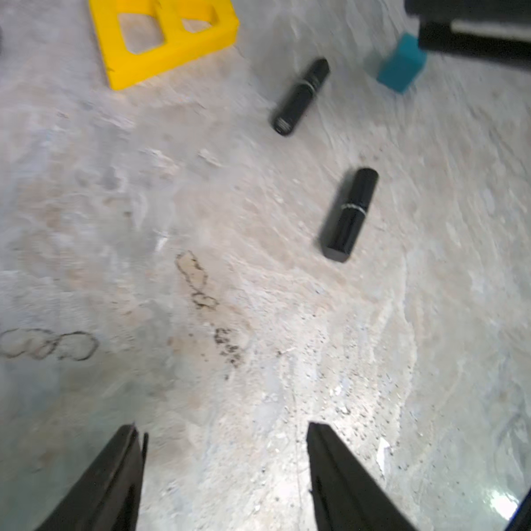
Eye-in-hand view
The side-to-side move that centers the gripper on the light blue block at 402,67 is 17 cm right.
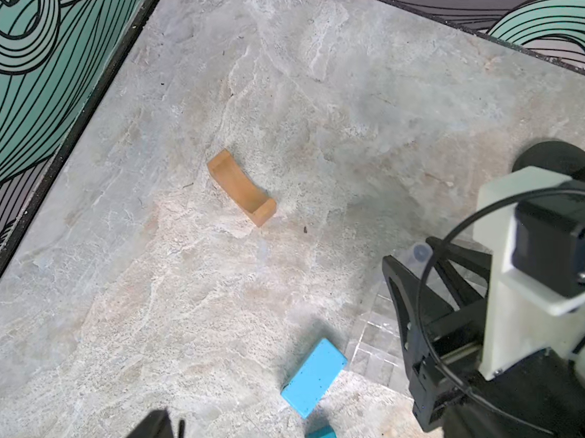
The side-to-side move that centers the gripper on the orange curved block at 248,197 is 6 cm left.
